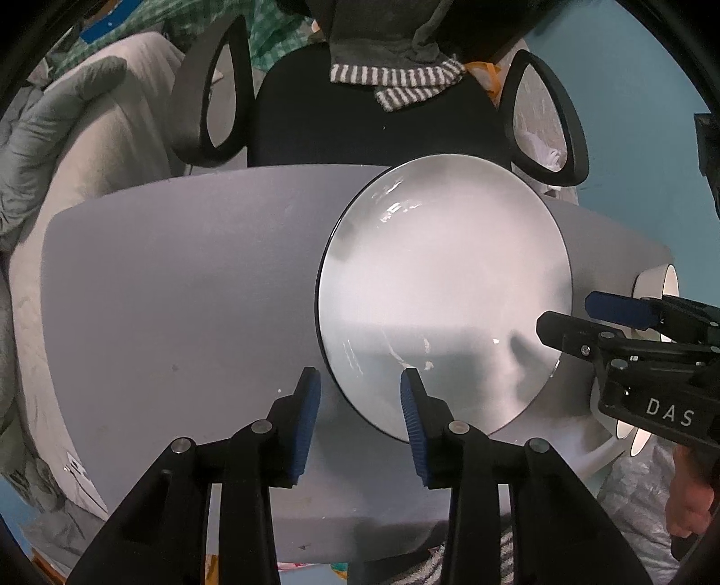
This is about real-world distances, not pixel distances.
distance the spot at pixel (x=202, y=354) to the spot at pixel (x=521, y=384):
22.0 cm.
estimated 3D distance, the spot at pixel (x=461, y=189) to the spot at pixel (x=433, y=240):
3.5 cm.
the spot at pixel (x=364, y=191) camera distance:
12.4 cm.
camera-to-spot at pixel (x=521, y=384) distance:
15.8 cm.
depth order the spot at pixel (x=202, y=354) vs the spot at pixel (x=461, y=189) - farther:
The spot at pixel (x=202, y=354).
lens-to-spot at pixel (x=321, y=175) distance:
17.1 cm.
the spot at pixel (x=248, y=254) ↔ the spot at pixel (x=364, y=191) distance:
9.0 cm.
